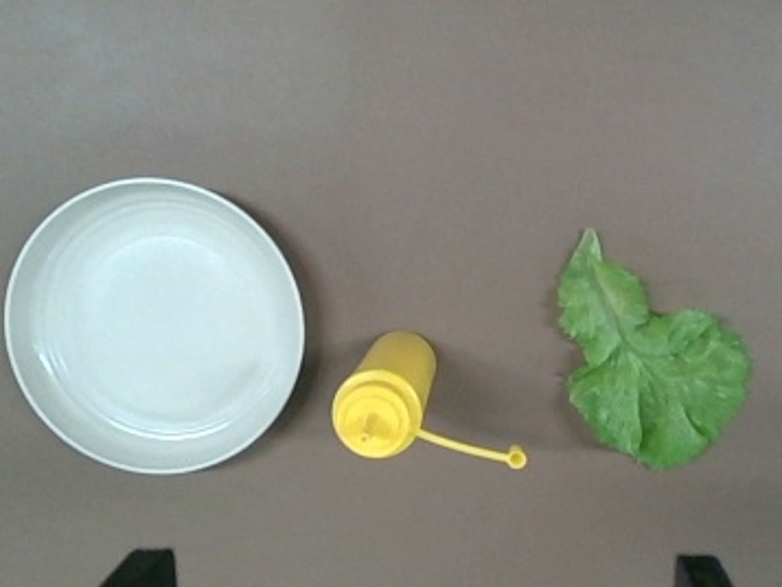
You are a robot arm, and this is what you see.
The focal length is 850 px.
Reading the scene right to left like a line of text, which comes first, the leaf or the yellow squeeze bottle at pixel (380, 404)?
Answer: the leaf
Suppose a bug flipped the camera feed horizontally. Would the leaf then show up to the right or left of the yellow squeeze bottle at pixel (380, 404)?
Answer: left
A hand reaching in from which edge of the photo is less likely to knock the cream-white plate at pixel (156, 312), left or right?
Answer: right
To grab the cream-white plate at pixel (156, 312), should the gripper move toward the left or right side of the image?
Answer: left
